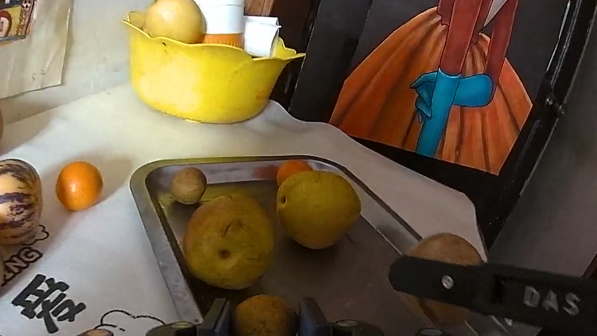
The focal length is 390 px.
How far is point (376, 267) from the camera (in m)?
0.273
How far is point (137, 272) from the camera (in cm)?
21.4
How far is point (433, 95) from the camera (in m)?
0.798
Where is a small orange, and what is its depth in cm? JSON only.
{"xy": [79, 185], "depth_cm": 23.1}
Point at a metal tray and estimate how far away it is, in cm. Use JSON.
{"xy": [157, 219], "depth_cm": 24.1}
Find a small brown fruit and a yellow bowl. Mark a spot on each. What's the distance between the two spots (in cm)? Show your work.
Small brown fruit: pixel (188, 185), depth: about 27.3 cm
Yellow bowl: pixel (204, 84), depth: about 36.4 cm
Difference in the image plane: about 10.9 cm
Depth difference = 36.4 - 27.3 = 9.1 cm
Total distance = sqrt(difference in the image plane^2 + depth difference^2) = sqrt(10.9^2 + 9.1^2) = 14.2 cm
